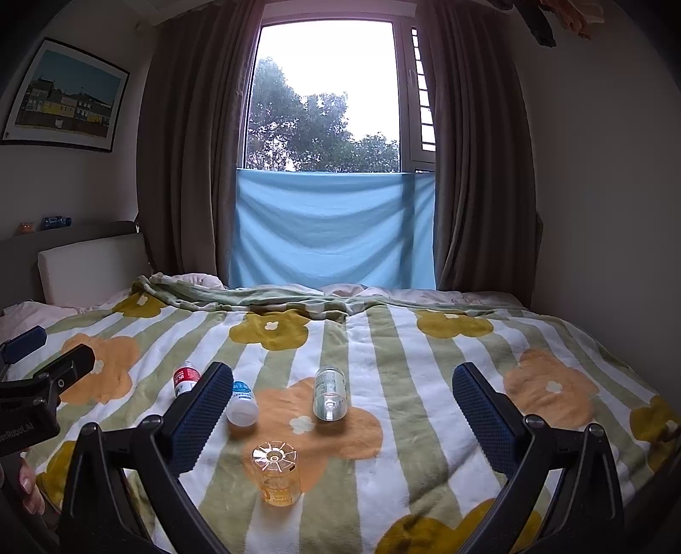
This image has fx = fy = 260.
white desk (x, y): Not in this picture.
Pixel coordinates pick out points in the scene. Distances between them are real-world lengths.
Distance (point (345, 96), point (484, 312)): 43.8 in.
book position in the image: Not found.
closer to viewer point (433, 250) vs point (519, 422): Point (519, 422).
